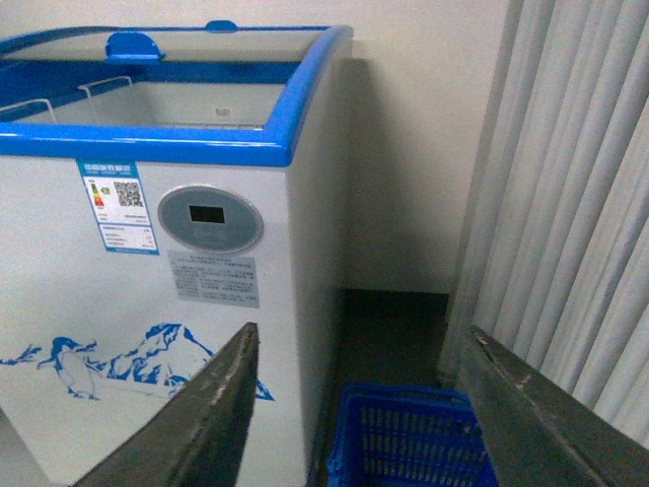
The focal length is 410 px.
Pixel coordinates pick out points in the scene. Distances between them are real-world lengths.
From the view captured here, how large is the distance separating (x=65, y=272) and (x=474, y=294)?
74.1cm

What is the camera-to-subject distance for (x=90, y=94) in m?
0.78

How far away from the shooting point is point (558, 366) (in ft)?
1.82

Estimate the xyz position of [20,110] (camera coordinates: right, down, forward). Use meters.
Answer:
(-0.497, -0.226, 0.653)

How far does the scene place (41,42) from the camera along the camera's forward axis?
27.77 inches

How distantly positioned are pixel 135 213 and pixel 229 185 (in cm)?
12.2

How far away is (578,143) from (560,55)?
0.13 m

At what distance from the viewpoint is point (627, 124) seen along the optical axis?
1.375 feet

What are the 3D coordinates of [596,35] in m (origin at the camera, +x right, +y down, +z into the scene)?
(0.310, -0.243, 0.456)

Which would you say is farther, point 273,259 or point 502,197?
point 502,197

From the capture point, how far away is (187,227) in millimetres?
436

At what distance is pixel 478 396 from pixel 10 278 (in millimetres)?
609

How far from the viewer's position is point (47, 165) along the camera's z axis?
427 millimetres

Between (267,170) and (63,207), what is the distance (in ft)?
0.82

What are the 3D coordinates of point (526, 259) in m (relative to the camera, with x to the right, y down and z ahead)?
(0.318, 0.017, 0.632)

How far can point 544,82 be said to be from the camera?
22.55 inches

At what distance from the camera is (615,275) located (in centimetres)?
43.2

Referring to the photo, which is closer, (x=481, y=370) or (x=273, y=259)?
(x=481, y=370)

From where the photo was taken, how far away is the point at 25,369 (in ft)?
1.99

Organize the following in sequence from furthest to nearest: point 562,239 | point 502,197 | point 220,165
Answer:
point 502,197 > point 562,239 > point 220,165

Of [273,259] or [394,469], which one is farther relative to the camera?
[394,469]

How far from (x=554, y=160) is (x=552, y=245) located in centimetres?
11.6

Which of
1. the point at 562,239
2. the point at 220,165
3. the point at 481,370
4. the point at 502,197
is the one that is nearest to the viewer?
the point at 481,370
